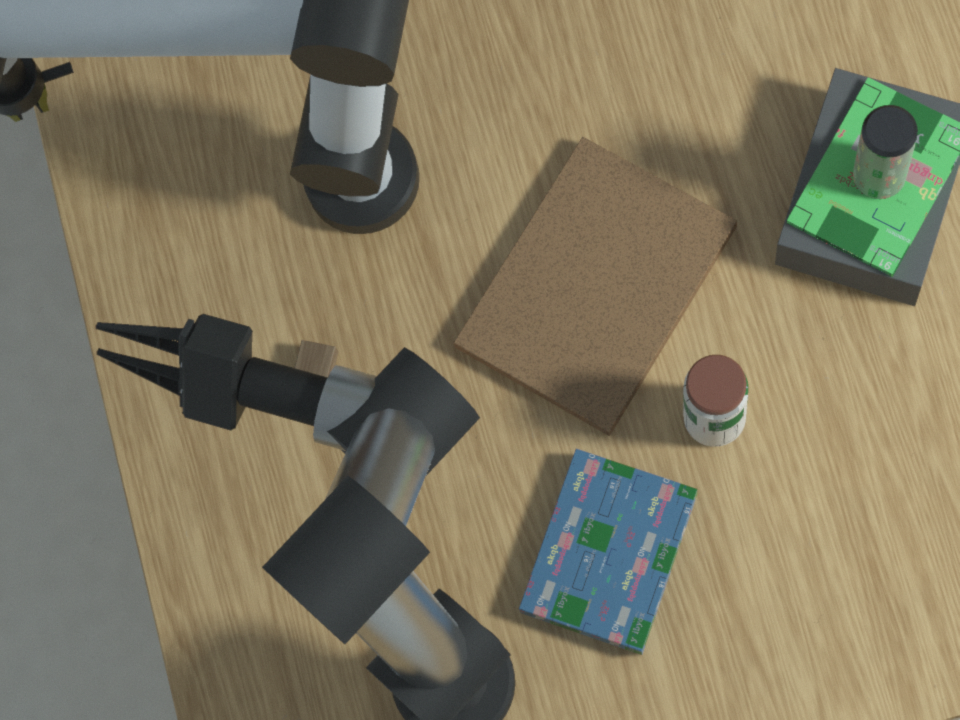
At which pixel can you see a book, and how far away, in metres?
(863,215), 2.410 metres

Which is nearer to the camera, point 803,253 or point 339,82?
point 339,82

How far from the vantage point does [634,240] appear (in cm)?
248.6

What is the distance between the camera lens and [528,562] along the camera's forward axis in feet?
7.98

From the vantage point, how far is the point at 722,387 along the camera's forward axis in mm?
2312

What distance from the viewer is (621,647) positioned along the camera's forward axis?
2.40 meters

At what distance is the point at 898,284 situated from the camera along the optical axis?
2413mm

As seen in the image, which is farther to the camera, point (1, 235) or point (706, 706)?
point (1, 235)

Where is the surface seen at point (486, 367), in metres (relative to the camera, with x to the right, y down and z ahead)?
(0.007, 0.008, 2.488)

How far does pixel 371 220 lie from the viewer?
2503mm

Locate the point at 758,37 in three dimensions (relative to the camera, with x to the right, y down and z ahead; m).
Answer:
(0.295, -0.342, 2.554)

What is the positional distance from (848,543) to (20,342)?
4.856 feet

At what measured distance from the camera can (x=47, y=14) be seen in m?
2.19

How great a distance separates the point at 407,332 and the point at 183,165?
30.8 centimetres

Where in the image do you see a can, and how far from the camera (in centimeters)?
(884, 151), 228.5 centimeters

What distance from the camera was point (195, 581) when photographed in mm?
2456

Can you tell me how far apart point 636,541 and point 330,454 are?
330 millimetres

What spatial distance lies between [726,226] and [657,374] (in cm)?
16.9

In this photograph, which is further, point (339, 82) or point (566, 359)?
point (566, 359)
